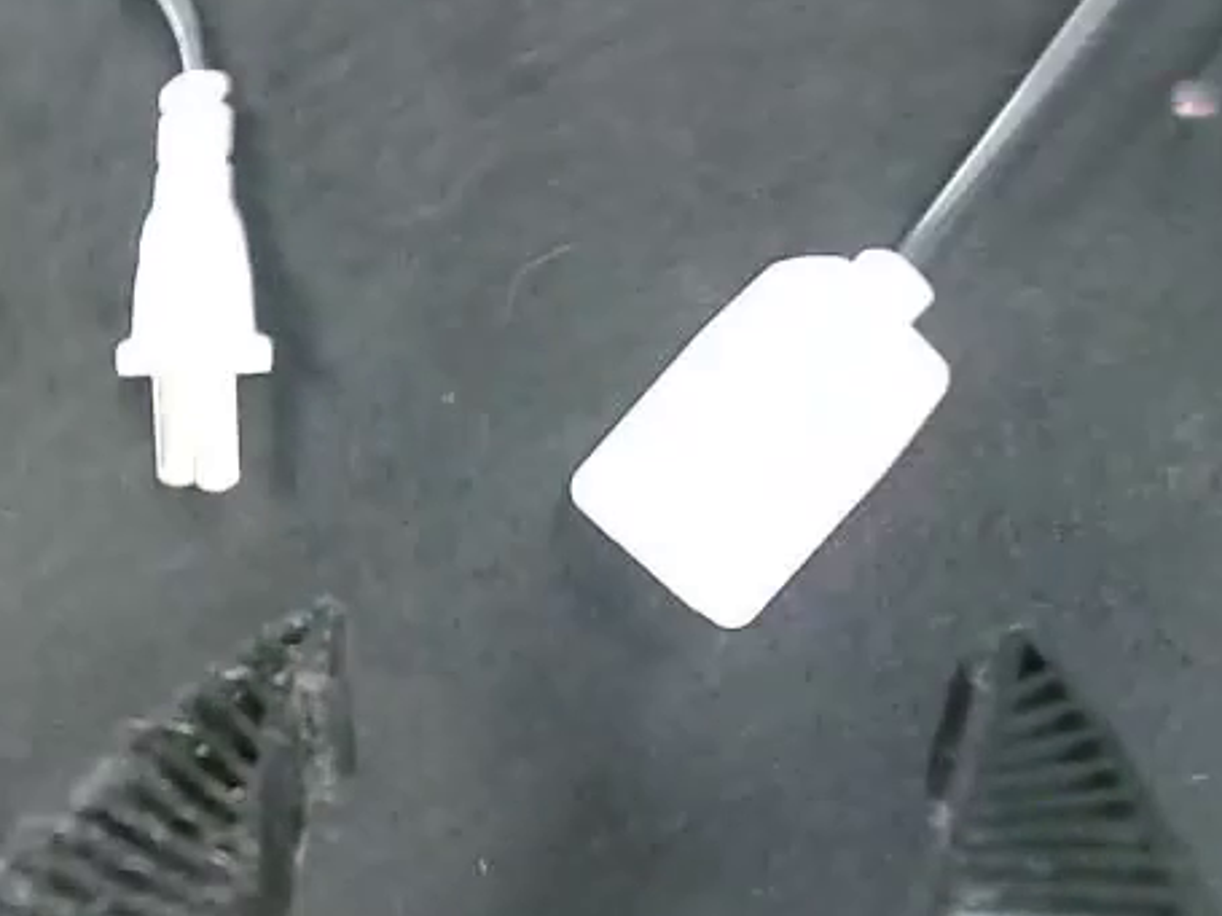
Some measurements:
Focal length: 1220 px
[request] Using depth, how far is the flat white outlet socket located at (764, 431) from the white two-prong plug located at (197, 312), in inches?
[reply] 3.2 inches
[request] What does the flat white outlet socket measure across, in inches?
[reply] 1.3 inches
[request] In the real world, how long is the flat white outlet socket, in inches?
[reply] 2.4 inches
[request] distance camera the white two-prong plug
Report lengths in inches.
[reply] 6.7 inches
